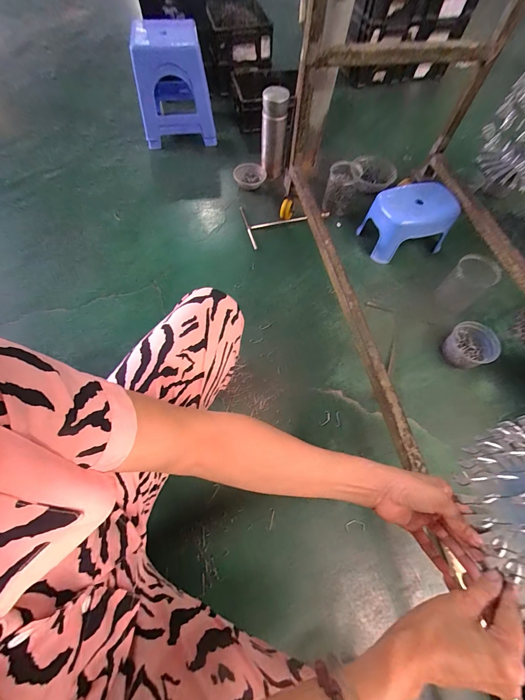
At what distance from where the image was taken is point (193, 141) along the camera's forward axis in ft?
3.962

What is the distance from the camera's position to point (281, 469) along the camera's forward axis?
331 mm

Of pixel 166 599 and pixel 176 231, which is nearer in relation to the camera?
pixel 166 599

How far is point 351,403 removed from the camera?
28.83 inches

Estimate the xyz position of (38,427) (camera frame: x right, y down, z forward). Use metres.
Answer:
(-0.135, 0.047, 0.177)

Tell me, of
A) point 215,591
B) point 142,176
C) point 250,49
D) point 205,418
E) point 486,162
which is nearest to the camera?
point 205,418

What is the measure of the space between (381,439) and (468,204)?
0.726 m

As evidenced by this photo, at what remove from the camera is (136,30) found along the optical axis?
3.159 feet

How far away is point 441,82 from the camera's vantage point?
1.510 meters

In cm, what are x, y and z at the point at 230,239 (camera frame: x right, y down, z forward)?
(-10.5, -37.0, 97.6)

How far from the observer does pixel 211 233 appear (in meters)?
0.980

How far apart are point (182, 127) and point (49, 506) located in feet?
4.510

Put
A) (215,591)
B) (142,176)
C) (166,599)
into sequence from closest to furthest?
1. (166,599)
2. (215,591)
3. (142,176)

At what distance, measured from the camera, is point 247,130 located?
126.2 centimetres

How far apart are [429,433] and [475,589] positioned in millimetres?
470

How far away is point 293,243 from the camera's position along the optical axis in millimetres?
960

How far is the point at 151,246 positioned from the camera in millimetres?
925

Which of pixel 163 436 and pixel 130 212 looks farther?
pixel 130 212

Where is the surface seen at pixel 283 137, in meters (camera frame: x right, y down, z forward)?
(0.076, -0.750, 1.036)

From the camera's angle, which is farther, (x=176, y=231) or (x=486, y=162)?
(x=176, y=231)

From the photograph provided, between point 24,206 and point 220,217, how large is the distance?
2.115 ft

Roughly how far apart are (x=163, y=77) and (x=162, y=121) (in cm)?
13.3

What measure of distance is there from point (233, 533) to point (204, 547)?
6.2 centimetres
